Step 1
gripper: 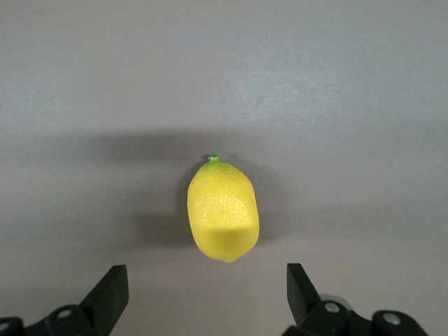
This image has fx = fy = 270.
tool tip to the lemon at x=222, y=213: 0.051 m
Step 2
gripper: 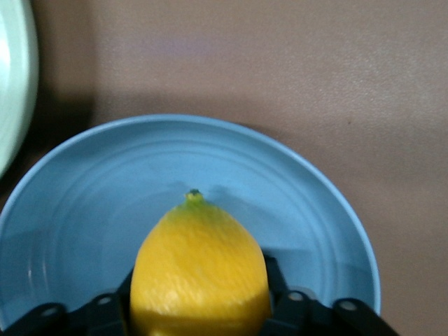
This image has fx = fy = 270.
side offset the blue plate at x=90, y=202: Left by 0.059 m
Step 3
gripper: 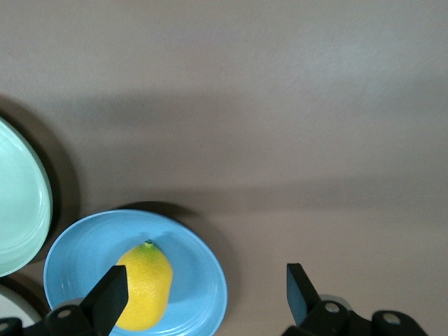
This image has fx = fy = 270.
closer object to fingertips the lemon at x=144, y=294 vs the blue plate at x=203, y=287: The lemon
